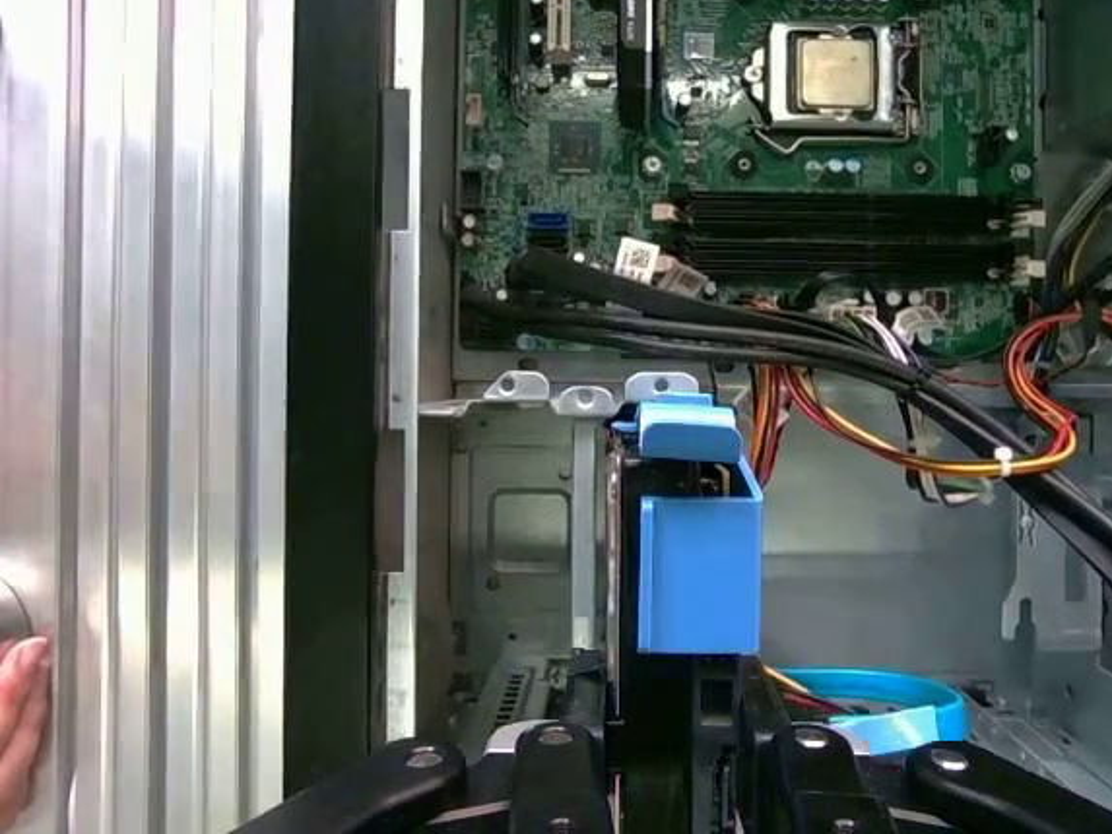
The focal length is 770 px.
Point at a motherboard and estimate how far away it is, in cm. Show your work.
Location: (730, 101)
Edge pixels: (460, 130), (1035, 130)
Span in pixels = 1035 - 460 = 575 px
Actual span ~ 24.4 cm
Distance = focal length * actual span / span in pixels = 770 * 24.4 / 575 = 32.7 cm
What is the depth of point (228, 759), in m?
0.336
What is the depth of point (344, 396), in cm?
16.4
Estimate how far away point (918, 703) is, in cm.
20.7
